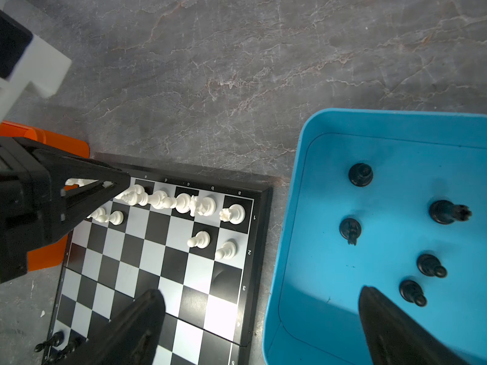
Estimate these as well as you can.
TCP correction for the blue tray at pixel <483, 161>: Right by 17.5 cm and up by 2.9 cm
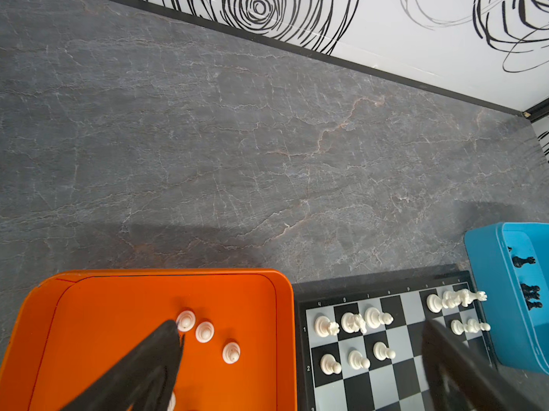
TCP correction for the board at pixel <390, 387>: Right by 9.6 cm and down by 21.6 cm
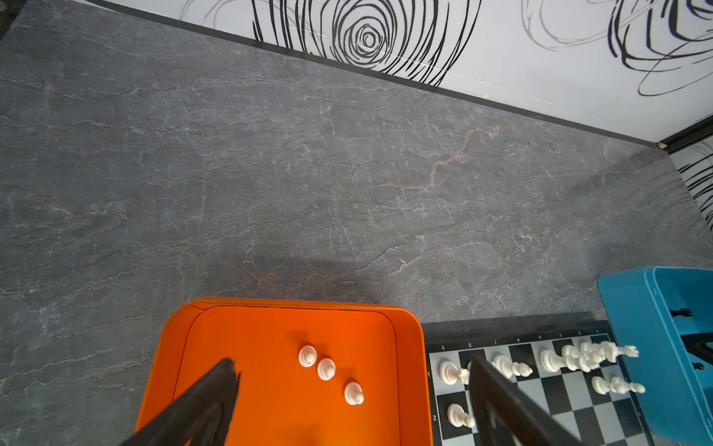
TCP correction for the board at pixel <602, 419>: Right by 26.8 cm and down by 20.2 cm
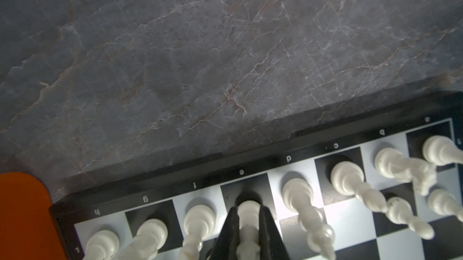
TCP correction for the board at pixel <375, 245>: Right by 8.8 cm and down by 4.7 cm
